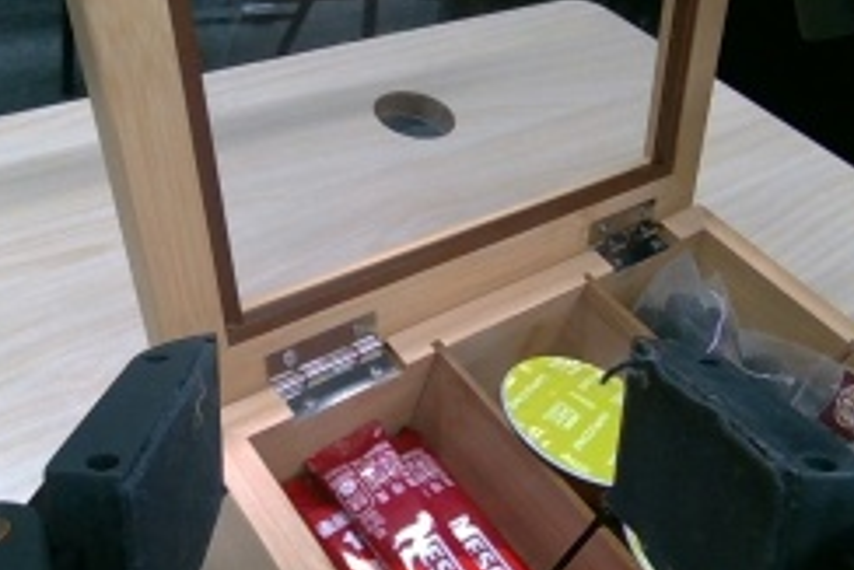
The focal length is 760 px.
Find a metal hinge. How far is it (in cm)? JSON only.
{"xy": [341, 361], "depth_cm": 22.4}
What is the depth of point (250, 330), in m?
0.206
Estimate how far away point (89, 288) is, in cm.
32.5
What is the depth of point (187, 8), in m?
0.160
